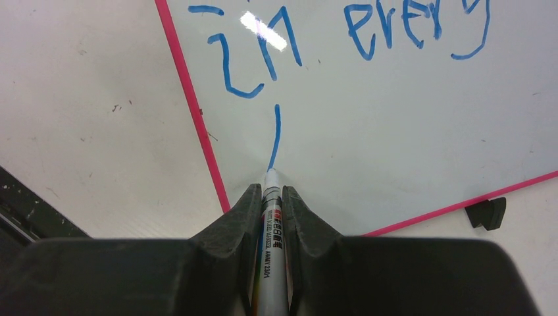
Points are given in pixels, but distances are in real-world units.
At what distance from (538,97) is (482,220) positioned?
11.0 cm

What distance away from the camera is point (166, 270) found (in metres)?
0.031

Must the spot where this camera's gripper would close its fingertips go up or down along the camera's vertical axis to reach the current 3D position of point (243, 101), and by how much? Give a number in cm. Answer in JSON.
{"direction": "up", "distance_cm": 5.3}

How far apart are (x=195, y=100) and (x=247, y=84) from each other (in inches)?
1.28

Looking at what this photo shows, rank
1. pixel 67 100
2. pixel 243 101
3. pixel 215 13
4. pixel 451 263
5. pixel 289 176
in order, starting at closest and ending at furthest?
pixel 451 263 < pixel 215 13 < pixel 243 101 < pixel 289 176 < pixel 67 100

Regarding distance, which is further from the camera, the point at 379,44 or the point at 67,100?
the point at 67,100

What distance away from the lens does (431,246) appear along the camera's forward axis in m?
0.033

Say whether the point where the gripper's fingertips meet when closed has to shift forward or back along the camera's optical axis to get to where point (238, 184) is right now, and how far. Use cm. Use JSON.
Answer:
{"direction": "forward", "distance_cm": 4.9}

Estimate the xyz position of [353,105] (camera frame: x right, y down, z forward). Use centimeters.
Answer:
(5.2, -3.5, 19.2)

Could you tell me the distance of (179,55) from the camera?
158 mm

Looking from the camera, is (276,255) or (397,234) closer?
(276,255)

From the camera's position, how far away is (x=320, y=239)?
0.255ft

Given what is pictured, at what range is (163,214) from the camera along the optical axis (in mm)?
261

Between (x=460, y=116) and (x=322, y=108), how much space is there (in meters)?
0.111

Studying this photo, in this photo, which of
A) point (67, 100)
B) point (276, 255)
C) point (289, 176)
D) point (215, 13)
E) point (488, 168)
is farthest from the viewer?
point (67, 100)

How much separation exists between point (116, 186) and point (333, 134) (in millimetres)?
207

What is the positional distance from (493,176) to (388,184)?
10.4 centimetres

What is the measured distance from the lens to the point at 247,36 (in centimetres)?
16.2

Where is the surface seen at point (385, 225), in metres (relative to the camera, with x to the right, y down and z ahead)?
(0.094, 0.058, 0.245)

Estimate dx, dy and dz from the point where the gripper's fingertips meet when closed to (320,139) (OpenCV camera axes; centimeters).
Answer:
(3.3, -3.0, 4.8)

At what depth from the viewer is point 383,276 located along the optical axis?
3.1cm

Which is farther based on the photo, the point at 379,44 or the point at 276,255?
the point at 379,44

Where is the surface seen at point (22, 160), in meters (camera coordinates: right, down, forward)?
(-0.243, 0.003, 0.270)

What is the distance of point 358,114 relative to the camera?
0.642ft

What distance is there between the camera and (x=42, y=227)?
251mm

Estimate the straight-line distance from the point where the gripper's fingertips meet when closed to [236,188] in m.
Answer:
0.056

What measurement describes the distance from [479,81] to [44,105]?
1.291 feet
